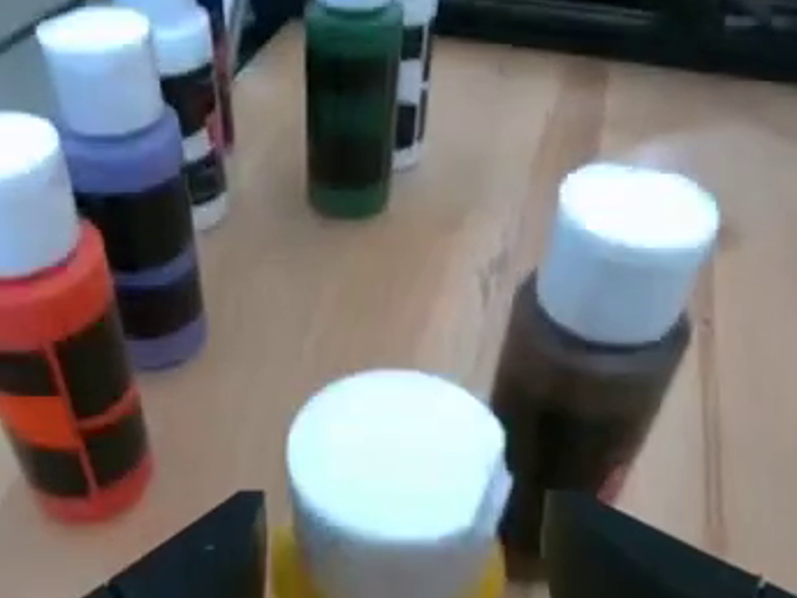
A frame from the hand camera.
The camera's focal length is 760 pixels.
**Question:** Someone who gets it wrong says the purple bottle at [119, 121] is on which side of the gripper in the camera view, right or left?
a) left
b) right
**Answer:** b) right

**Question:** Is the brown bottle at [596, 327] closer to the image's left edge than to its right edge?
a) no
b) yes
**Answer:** a) no

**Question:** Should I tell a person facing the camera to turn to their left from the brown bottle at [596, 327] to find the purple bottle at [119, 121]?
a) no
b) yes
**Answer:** a) no

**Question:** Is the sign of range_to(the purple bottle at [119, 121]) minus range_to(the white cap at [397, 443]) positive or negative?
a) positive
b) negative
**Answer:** a) positive

